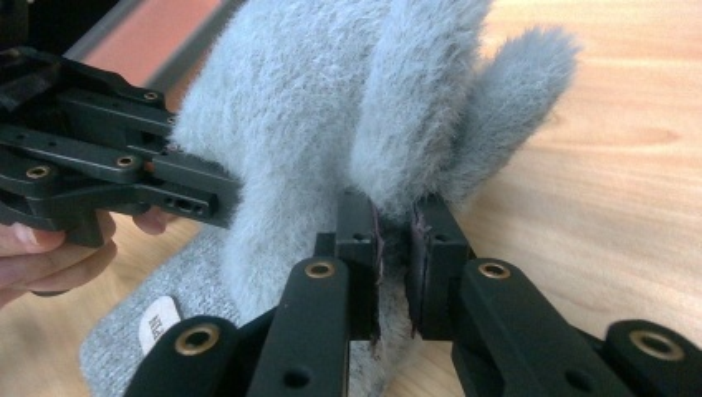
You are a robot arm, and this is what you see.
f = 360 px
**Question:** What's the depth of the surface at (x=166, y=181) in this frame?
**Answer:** 12.1 centimetres or so.

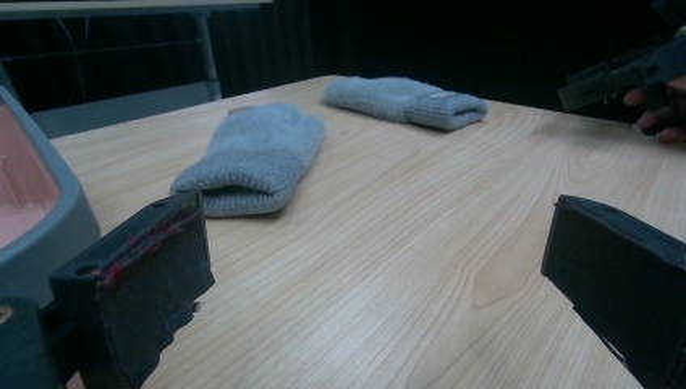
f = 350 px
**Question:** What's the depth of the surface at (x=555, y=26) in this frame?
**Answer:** 49.9 centimetres or so.

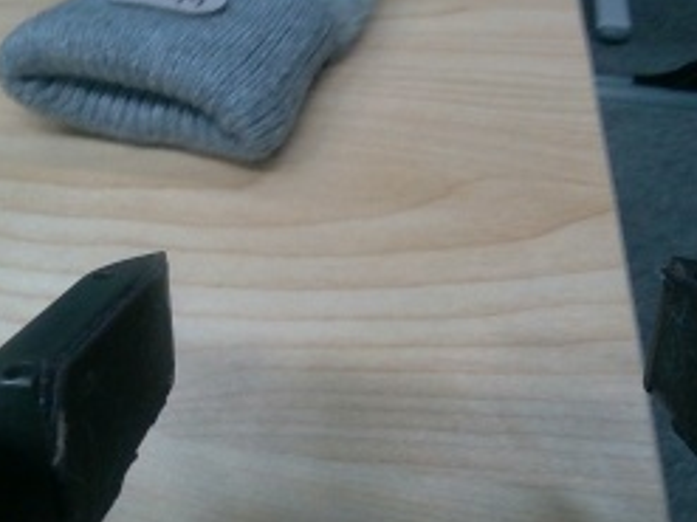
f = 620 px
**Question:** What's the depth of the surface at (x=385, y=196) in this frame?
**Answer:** 16.8 centimetres or so.

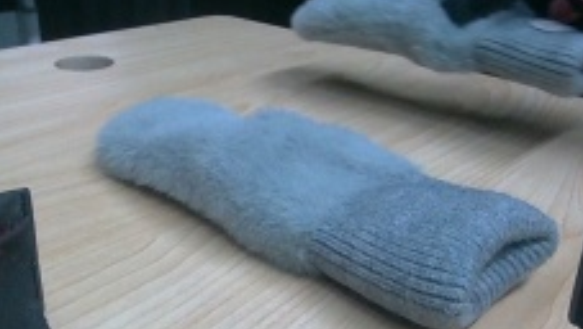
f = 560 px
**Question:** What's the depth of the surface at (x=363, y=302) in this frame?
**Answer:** 21.1 centimetres or so.

